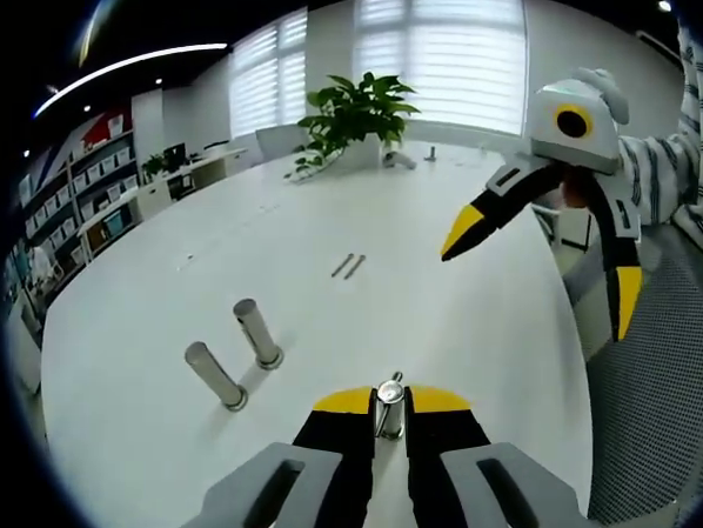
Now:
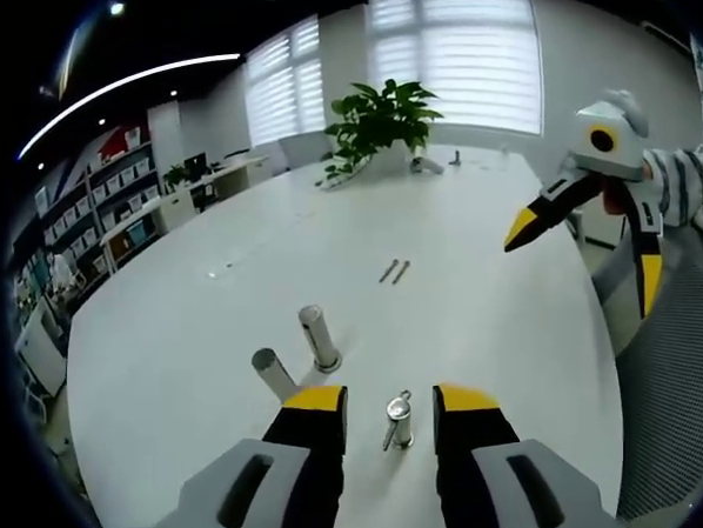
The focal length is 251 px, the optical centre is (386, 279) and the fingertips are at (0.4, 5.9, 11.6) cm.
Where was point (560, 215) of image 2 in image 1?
[510, 214]
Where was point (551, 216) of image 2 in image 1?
[501, 215]
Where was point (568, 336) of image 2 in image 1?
[533, 342]
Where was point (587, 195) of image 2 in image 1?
[545, 188]
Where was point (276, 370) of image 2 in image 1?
[210, 366]
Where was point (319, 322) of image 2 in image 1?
[255, 317]
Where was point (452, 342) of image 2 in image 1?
[402, 341]
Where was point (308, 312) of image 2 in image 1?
[243, 305]
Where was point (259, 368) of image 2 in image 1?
[191, 363]
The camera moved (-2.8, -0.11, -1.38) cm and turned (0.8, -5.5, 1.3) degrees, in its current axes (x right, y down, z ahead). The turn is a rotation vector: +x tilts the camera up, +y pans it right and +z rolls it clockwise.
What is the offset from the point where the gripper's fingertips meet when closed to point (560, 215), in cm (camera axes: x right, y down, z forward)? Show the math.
In image 1: (510, 214)
Lens distortion: too large to triangulate
Depth by eye ≈ 19.7 cm
Right of the camera ≈ 17.1 cm
Down from the camera ≈ -6.2 cm
From the fingertips = (right, down, depth) - fingertips = (17.1, -6.2, 19.7) - (0.4, 5.9, 11.6) = (16.7, -12.1, 8.1) cm
Between the fingers? no
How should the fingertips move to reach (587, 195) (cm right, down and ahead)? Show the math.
In image 1: (545, 188)
Lens distortion: too large to triangulate
Depth by eye ≈ 18.1 cm
Right of the camera ≈ 20.3 cm
Down from the camera ≈ -8.4 cm
From the fingertips = (right, down, depth) - fingertips = (20.3, -8.4, 18.1) - (0.4, 5.9, 11.6) = (19.9, -14.3, 6.5) cm
Between the fingers? no
